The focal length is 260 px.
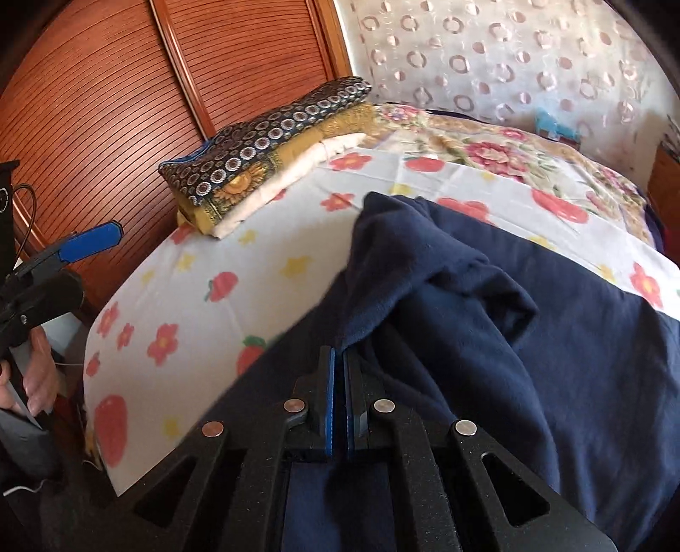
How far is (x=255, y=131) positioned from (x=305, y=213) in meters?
0.140

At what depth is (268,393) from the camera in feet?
0.468

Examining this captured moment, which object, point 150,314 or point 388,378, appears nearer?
point 388,378

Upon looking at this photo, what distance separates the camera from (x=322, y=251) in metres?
0.222

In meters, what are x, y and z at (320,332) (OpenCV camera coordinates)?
(-0.011, 0.027, 0.162)

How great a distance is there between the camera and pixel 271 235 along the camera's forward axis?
252mm

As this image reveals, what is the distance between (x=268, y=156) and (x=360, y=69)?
2087mm

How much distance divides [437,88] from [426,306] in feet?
6.608

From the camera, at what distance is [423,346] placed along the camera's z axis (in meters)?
0.114

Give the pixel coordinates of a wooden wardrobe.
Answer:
(106, 106)

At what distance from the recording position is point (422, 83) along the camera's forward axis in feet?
4.624

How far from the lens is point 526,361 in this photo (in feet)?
0.353

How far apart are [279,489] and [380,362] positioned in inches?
3.19

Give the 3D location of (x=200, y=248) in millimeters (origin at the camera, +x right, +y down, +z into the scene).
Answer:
(-165, -49, 283)

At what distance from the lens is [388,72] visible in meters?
1.478

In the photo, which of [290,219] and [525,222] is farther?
[290,219]

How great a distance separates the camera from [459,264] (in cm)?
12.2
